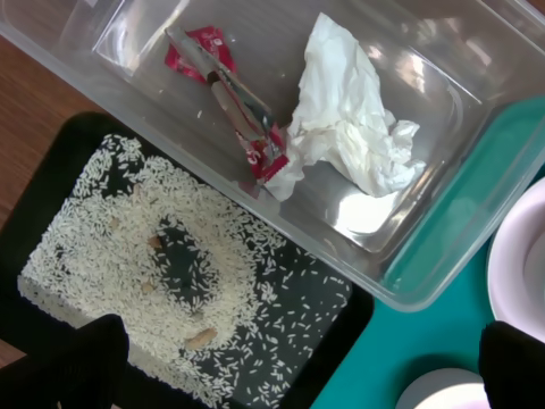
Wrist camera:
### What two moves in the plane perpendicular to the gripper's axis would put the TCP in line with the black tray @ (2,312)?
It's 259 mm to the left and 148 mm down in the gripper's frame.

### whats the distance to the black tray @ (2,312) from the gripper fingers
Around 342 mm, I'd say.

